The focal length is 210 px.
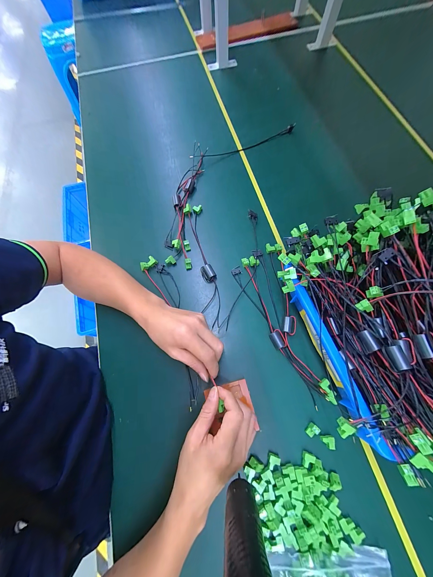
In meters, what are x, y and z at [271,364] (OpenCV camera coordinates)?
(0.099, 0.135, 0.370)

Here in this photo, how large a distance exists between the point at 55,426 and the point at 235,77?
3.270 ft

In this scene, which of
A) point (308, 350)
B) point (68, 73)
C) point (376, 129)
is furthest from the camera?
point (68, 73)

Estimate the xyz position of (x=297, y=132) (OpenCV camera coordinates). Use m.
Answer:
(0.213, -0.407, 0.544)

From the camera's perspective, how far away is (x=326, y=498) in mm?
297

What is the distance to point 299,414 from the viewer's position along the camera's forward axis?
0.338 m

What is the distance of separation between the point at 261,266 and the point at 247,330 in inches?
5.26

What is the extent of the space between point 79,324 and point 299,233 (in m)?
1.014

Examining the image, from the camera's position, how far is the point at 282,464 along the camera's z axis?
0.318m

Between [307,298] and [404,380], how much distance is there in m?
0.145

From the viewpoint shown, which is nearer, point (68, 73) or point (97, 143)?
point (97, 143)

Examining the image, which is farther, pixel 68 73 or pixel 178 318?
pixel 68 73

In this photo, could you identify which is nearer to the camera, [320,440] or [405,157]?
[320,440]

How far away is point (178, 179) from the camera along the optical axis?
0.487 metres

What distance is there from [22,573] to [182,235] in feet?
1.471

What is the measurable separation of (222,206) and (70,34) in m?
1.497

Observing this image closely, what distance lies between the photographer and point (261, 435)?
336 millimetres

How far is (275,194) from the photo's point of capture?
744 millimetres

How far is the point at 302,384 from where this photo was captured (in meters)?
0.350

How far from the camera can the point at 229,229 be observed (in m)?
0.458

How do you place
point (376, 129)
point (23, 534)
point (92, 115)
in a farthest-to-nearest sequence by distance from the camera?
1. point (92, 115)
2. point (376, 129)
3. point (23, 534)

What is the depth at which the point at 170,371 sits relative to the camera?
0.357m

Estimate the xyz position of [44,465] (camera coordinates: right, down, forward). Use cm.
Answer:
(-17.2, 17.7, 20.8)
